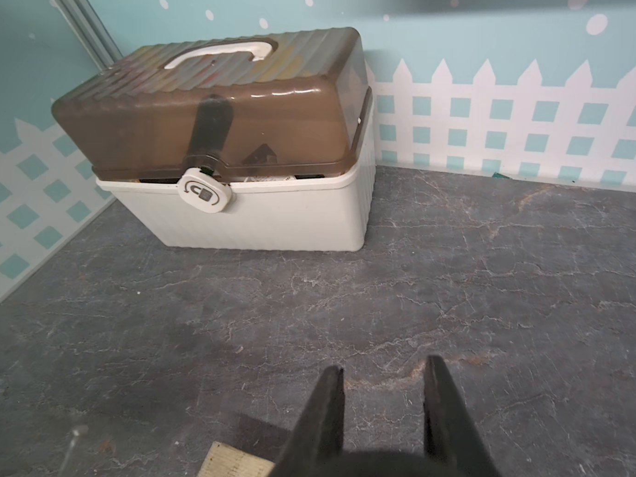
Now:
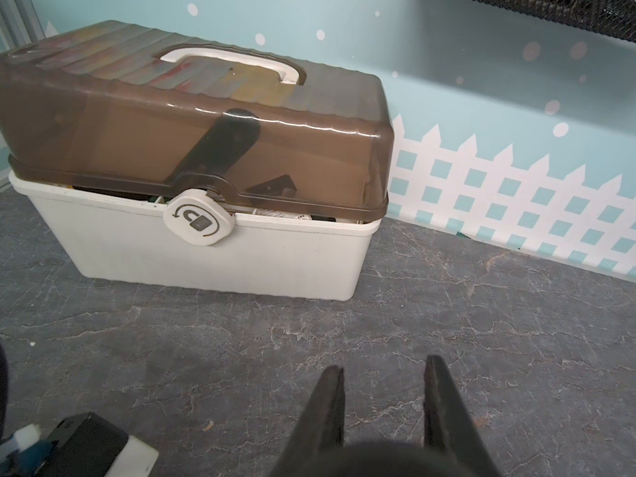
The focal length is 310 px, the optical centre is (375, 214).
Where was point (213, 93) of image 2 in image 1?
[187, 87]
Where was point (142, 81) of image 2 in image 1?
[142, 90]
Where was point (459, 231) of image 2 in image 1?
[497, 171]
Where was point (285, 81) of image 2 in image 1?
[255, 59]
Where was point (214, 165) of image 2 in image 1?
[209, 145]
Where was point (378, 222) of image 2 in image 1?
[351, 173]
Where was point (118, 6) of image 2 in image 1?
[164, 31]
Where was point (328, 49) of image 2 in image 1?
[320, 13]
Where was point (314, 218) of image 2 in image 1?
[298, 178]
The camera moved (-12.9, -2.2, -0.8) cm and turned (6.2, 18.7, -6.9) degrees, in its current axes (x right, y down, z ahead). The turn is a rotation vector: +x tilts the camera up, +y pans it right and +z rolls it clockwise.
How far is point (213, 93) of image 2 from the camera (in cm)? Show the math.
In image 1: (187, 87)
Lens distortion: small, but non-square pixels can throw off triangulation
Estimated depth: about 25.0 cm
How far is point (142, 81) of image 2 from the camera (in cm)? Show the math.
In image 1: (142, 90)
Lens distortion: small, but non-square pixels can throw off triangulation
Estimated depth: about 24.2 cm
